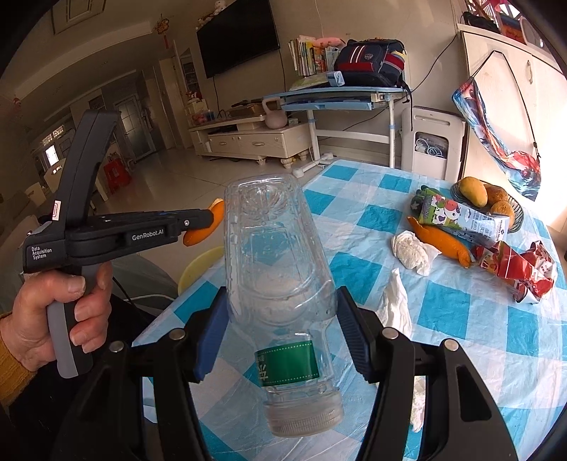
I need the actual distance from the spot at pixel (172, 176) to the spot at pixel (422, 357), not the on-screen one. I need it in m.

~2.58 m.

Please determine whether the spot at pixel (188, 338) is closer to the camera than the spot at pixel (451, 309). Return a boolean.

True

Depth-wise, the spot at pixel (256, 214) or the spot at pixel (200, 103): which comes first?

The spot at pixel (256, 214).

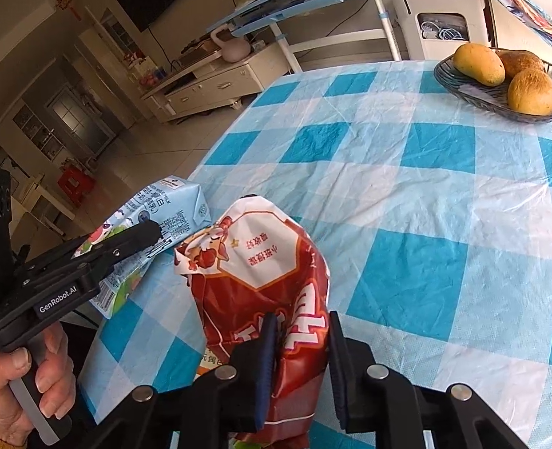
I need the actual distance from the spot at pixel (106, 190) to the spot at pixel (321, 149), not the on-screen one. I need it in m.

~2.69 m.

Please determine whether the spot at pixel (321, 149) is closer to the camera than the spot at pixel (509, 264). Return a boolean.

False

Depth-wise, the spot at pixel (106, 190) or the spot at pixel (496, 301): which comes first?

The spot at pixel (496, 301).

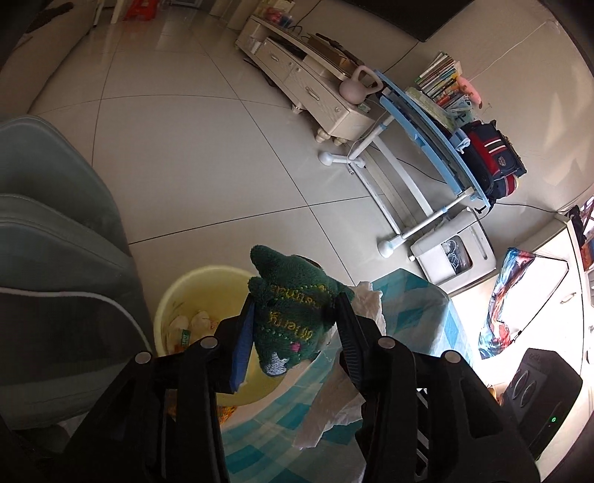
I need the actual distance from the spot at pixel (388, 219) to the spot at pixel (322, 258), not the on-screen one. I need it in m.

~0.64 m.

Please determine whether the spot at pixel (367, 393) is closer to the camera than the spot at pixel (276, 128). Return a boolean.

True

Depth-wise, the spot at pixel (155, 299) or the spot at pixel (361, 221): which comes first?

The spot at pixel (155, 299).

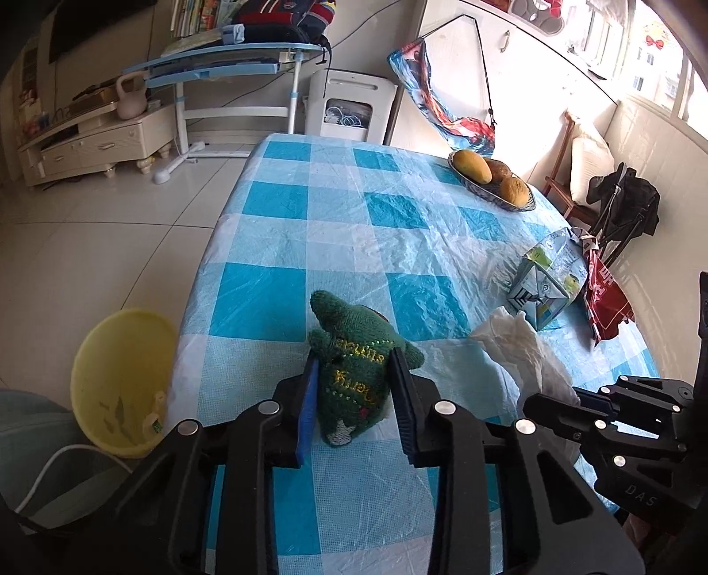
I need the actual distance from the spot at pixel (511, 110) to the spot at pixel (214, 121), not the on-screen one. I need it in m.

~1.51 m.

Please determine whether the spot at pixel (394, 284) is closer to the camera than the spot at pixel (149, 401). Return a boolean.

True

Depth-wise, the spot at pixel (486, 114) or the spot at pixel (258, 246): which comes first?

The spot at pixel (258, 246).

